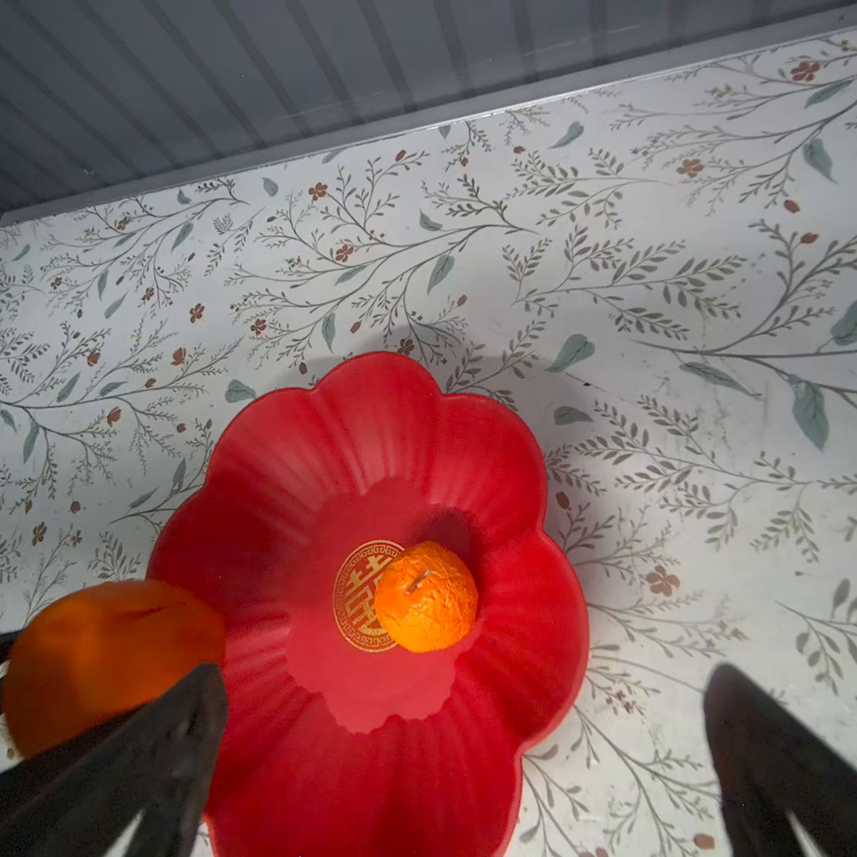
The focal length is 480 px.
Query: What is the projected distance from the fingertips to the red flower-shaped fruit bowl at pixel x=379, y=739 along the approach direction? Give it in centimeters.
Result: 9.8 centimeters
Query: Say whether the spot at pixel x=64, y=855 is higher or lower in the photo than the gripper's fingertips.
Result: Lower
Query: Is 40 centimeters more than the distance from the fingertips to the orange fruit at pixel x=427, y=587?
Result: Yes
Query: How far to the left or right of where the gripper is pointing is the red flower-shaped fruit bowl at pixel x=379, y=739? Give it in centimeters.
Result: 4.5 centimeters to the left
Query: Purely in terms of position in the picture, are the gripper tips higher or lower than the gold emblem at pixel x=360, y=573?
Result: Lower
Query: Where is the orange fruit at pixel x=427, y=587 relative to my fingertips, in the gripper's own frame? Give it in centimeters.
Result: 1.8 centimeters to the left, then 9.2 centimeters down, then 11.8 centimeters forward
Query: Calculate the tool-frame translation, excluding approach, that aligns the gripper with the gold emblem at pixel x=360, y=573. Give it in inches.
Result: 2.5 inches to the left, then 5.0 inches down
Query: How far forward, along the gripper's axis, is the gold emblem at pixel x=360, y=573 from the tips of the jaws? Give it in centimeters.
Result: 16.5 centimeters
